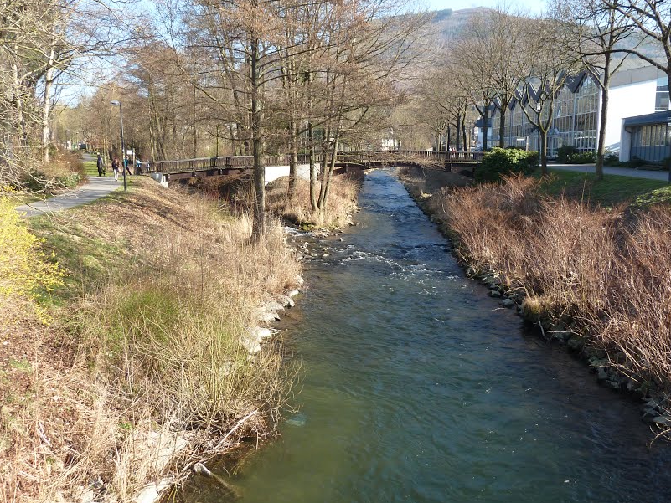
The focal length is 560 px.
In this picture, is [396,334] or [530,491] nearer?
[530,491]

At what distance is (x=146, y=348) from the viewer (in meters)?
7.64

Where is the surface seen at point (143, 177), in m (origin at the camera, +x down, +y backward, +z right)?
(-4.33, -32.46, -11.15)

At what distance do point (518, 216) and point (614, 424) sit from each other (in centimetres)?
1295

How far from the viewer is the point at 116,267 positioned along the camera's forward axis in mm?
11998

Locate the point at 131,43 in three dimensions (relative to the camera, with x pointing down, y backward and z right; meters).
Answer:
(-5.38, -14.48, -5.26)

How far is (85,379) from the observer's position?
677 centimetres

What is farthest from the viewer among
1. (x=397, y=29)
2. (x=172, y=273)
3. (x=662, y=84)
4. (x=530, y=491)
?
(x=662, y=84)

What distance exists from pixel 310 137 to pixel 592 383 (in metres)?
15.6

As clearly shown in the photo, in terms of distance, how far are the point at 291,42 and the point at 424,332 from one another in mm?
12023

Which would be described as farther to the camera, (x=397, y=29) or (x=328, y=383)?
(x=397, y=29)

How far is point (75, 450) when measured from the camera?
5.95 meters

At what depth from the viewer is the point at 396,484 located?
656 cm

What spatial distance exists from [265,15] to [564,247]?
31.9 feet

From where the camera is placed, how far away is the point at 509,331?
11.8m

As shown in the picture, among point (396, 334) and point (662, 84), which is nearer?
point (396, 334)

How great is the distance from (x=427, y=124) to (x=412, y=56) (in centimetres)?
3163

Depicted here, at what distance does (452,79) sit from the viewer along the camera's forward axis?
139 feet

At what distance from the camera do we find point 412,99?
22.6m

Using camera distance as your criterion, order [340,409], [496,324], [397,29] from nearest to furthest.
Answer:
[340,409] → [496,324] → [397,29]

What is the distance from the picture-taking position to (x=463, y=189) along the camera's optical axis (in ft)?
102

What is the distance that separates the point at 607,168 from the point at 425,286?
2737 centimetres

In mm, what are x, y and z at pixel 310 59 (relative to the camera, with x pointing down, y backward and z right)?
(-6965, -20337, -912)
